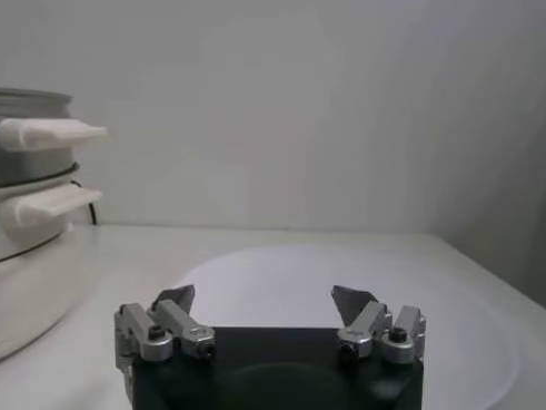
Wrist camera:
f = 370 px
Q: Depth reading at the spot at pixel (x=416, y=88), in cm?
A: 64.8 centimeters
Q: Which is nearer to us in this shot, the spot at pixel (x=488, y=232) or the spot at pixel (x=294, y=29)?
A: the spot at pixel (x=294, y=29)
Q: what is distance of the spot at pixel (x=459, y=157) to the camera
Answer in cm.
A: 68.6 centimeters
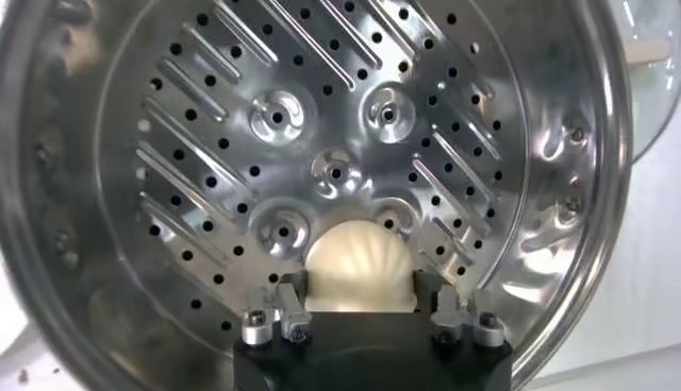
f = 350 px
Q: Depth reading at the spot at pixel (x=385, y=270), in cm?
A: 22.5 centimeters
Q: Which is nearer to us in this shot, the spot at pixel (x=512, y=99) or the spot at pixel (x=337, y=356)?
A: the spot at pixel (x=337, y=356)
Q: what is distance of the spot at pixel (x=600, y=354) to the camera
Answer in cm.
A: 48.7 centimeters
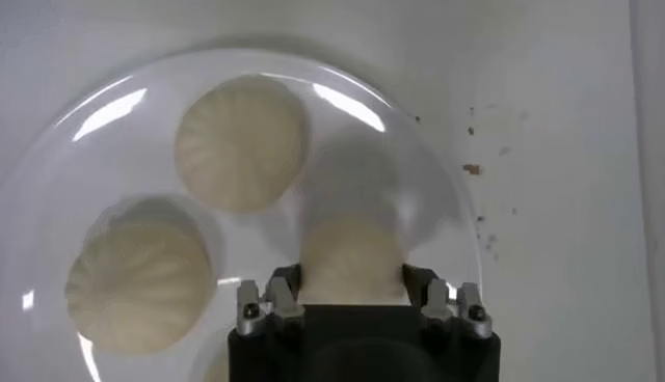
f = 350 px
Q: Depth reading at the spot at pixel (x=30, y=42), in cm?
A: 22.7 centimeters
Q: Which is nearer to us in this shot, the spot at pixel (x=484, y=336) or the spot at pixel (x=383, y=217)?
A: the spot at pixel (x=484, y=336)
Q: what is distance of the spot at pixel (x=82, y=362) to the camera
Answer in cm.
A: 21.9 centimeters
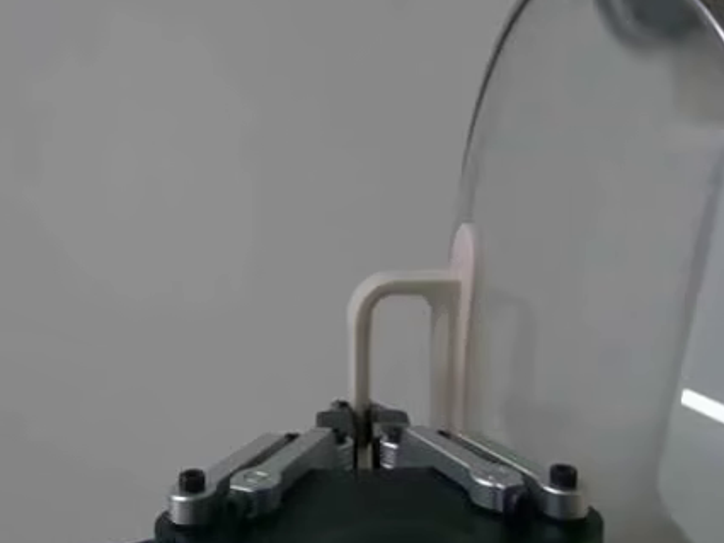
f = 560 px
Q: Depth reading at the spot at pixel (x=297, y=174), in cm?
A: 57.4 centimeters
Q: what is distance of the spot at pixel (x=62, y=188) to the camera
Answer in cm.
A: 58.7 centimeters
